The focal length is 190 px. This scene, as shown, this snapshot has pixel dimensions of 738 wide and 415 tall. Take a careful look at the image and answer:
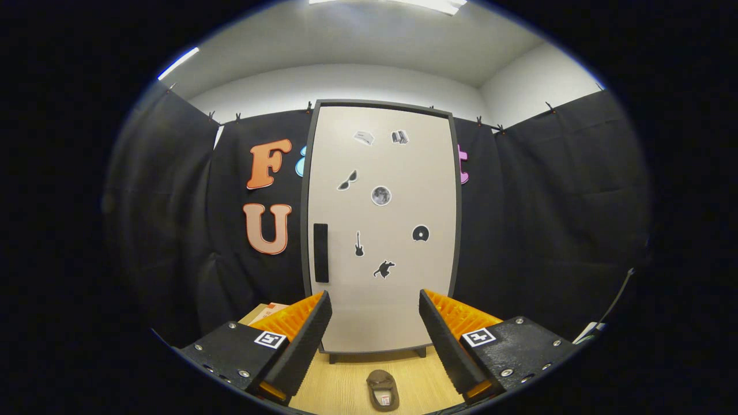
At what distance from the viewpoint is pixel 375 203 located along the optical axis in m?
0.407

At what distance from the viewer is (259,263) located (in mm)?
908

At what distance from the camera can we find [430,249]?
422 mm

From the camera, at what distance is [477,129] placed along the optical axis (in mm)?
1142

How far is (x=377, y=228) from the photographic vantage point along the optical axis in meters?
0.407

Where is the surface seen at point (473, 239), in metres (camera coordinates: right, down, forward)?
(0.632, 0.177, 1.074)

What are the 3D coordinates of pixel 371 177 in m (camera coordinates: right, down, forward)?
(-0.005, -0.094, 0.408)

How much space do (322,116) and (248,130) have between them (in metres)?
1.044

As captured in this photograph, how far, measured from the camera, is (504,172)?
111.5cm

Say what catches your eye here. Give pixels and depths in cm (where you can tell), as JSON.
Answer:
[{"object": "shoe cabinet", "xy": [381, 231], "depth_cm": 40.8}, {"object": "dark upright handle", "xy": [320, 252], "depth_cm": 36.3}, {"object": "single brown shoe", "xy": [383, 390]}, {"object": "pale cardboard box", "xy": [270, 311]}, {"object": "light wooden floor", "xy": [346, 386]}, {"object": "thin cable", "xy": [617, 300]}]

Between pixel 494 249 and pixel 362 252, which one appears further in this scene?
pixel 494 249

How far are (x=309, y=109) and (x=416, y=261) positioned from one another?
1257mm

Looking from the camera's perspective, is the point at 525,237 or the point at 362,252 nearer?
the point at 362,252

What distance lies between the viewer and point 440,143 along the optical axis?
1.420 ft

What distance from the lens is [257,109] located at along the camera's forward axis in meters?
1.084

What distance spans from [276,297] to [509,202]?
166.2 cm

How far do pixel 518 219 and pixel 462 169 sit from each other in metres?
0.547

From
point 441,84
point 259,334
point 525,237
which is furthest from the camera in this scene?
point 441,84
